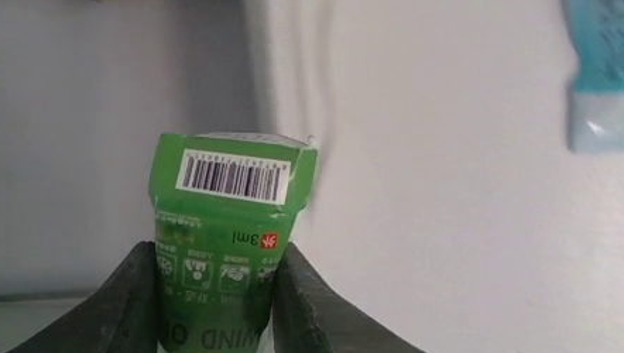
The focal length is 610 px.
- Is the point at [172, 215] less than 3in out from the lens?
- No
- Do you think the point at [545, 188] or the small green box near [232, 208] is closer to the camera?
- The small green box near [232, 208]
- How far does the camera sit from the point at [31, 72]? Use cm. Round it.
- 29cm
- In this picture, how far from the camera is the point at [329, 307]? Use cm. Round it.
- 10cm
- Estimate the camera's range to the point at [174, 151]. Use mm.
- 122mm
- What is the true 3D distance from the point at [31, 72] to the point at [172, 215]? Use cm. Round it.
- 21cm
